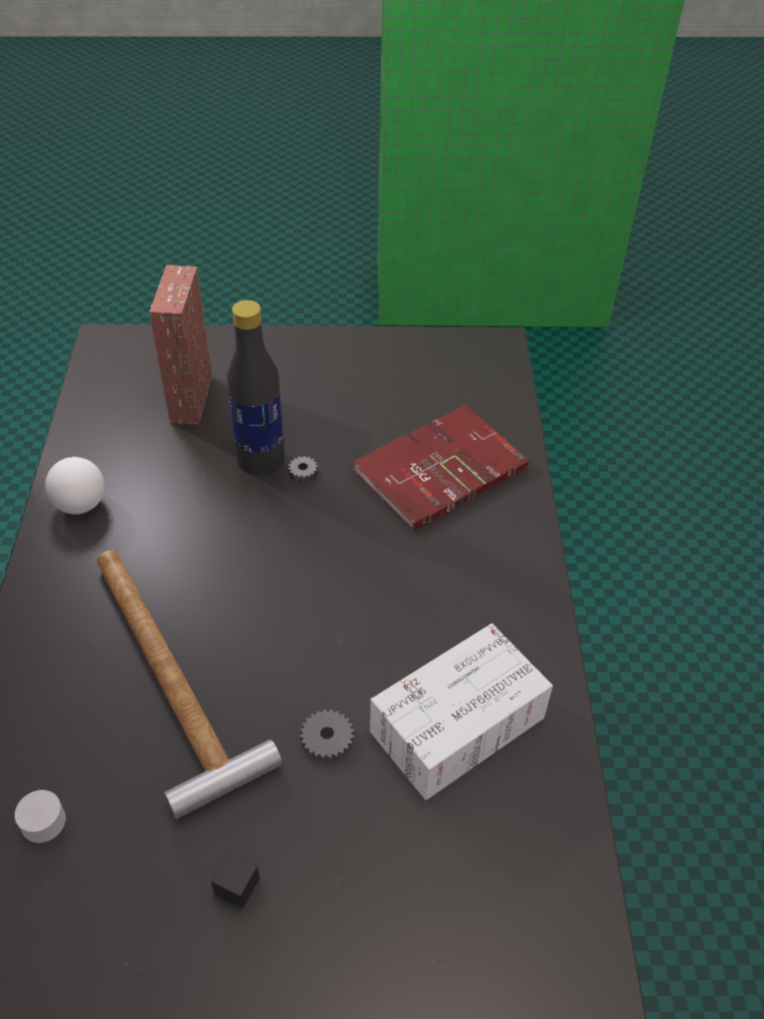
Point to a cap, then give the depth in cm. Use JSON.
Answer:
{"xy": [40, 816], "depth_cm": 91.6}

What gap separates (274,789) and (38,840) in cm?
21.9

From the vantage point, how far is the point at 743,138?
10.697 ft

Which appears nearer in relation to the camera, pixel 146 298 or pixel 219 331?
pixel 219 331

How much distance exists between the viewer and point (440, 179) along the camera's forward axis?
7.413 feet

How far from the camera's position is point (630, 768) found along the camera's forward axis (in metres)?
1.743

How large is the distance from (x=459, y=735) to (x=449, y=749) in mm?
18

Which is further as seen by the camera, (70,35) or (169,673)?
(70,35)

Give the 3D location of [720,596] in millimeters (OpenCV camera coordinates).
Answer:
(676, 174, 2000)

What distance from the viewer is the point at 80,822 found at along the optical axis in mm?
938

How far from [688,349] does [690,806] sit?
125.0 centimetres

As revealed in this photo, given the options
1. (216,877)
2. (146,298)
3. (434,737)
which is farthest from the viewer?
(146,298)

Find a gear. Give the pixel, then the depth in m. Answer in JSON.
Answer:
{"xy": [326, 745], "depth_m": 0.985}

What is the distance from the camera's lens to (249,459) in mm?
1225

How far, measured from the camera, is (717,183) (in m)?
3.068

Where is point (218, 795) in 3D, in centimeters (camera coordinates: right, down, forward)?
(-15.4, 27.0, 94.4)

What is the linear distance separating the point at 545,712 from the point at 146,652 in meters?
0.415

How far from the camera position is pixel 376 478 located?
1225mm

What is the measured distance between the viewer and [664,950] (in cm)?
153.8
